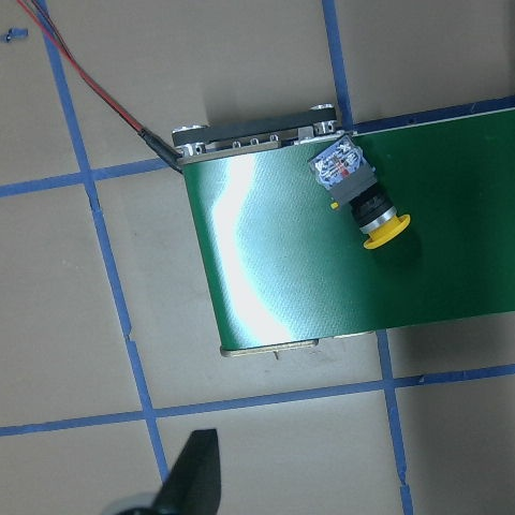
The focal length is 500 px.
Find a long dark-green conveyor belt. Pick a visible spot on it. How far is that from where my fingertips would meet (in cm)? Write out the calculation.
Where the fingertips would meet: at (366, 438), depth ≈ 16.0 cm
Long dark-green conveyor belt: at (293, 274), depth ≈ 38.1 cm
Forward = object depth − fingertip depth = 38.1 − 16.0 = 22.1 cm
Right of the fingertips ≈ -3.9 cm
Down from the fingertips ≈ -4.6 cm
Straight-line distance = √(forward² + right² + down²) = √(22.1² + (-3.9)² + (-4.6)²) = 22.9 cm
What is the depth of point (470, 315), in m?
0.382
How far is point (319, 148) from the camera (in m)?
0.361
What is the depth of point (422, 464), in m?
0.492
